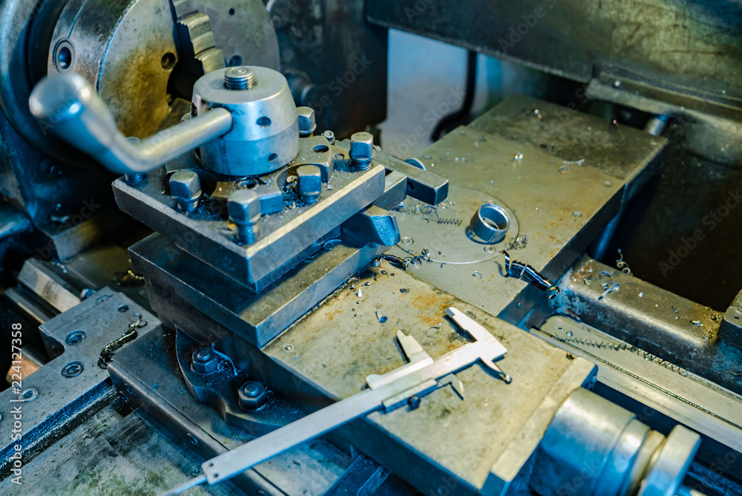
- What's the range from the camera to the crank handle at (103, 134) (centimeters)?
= 63.5
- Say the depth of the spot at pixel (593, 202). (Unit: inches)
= 41.4
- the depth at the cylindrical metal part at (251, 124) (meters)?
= 0.740
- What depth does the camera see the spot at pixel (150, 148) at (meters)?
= 0.680
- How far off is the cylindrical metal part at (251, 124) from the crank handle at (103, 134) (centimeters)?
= 13.5
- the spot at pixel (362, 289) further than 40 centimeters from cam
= Yep
